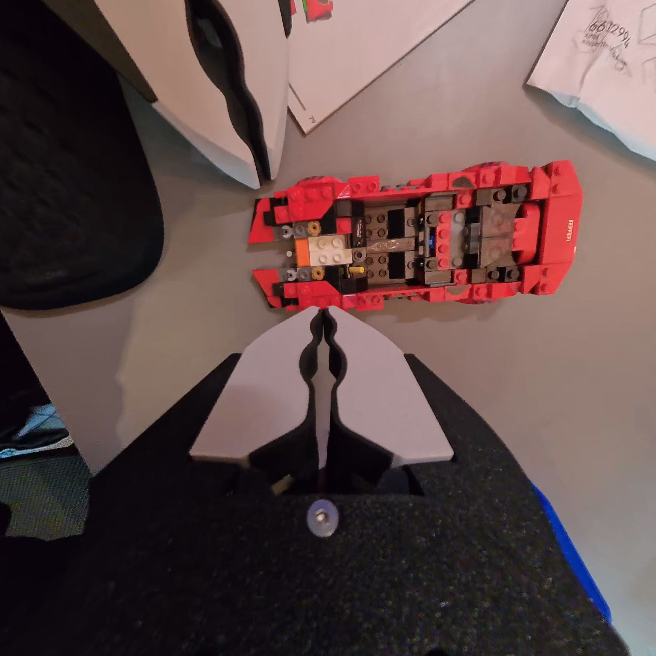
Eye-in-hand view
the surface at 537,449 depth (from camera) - 21 cm.
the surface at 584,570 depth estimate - 13 cm.
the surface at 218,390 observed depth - 8 cm.
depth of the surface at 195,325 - 18 cm.
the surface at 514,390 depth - 20 cm.
